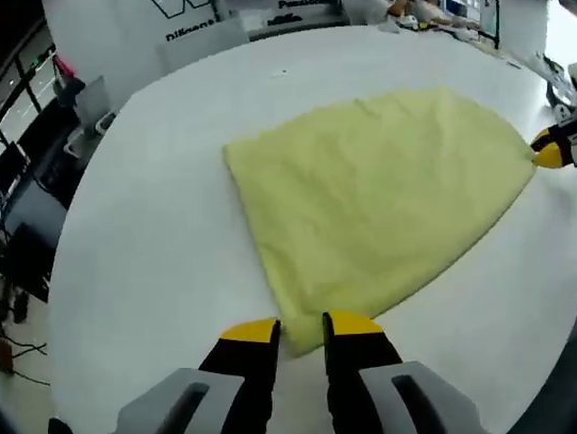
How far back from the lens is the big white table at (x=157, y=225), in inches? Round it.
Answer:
8 in
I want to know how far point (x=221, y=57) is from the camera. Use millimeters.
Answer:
646 mm
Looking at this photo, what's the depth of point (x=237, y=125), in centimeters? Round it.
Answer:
28 cm
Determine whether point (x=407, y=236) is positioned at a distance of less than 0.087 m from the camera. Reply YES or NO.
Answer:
NO
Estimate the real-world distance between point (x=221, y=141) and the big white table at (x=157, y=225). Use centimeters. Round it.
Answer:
13 cm
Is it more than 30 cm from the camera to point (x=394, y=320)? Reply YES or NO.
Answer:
NO
